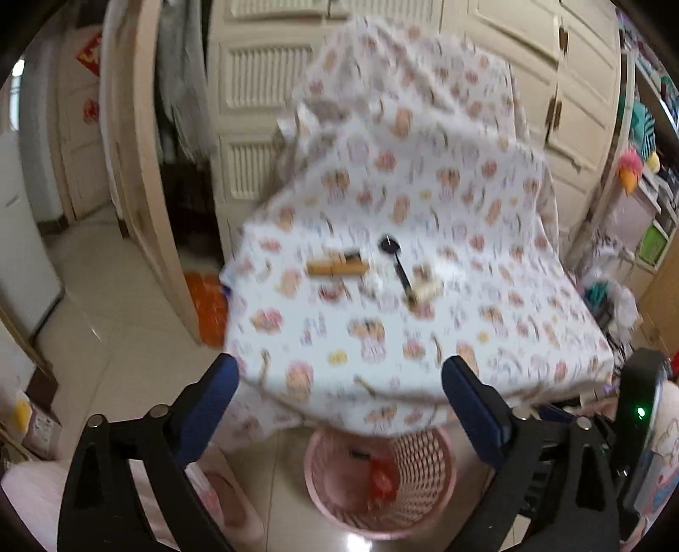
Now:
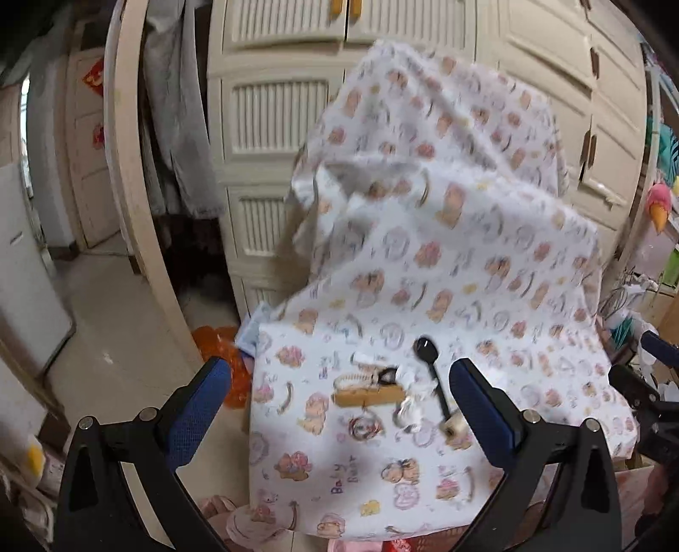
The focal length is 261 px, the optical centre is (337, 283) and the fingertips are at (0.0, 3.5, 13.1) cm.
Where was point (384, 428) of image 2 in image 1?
[351, 294]
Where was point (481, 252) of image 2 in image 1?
[431, 163]
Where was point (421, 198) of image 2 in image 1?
[377, 116]
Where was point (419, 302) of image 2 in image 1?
[381, 205]
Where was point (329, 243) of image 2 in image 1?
[306, 157]
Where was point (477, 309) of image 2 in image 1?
[434, 217]
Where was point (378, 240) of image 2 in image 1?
[342, 144]
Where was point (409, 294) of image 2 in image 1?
[372, 196]
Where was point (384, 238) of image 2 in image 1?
[347, 143]
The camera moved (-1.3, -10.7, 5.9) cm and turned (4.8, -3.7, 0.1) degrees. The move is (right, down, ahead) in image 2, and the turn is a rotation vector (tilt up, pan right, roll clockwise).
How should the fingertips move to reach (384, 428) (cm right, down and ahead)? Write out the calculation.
Same point in image 1: (351, 294)
Lens distortion: too large to triangulate
Estimated depth ~ 22.9 cm
Right of the camera ~ 4.7 cm
Down from the camera ~ 14.5 cm
Offset = (right, down, depth) - fingertips = (4.7, 14.5, 22.9) - (0.0, 3.5, 13.1) = (4.7, 11.0, 9.8) cm
Between the fingers? no
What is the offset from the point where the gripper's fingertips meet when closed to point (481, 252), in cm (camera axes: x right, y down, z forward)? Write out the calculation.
Same point in image 1: (431, 163)
Lens distortion: too large to triangulate
Estimated depth ~ 27.1 cm
Right of the camera ~ 16.7 cm
Down from the camera ~ -3.6 cm
Offset = (right, down, depth) - fingertips = (16.7, -3.6, 27.1) - (0.0, 3.5, 13.1) = (16.7, -7.1, 14.0) cm
Between the fingers? no
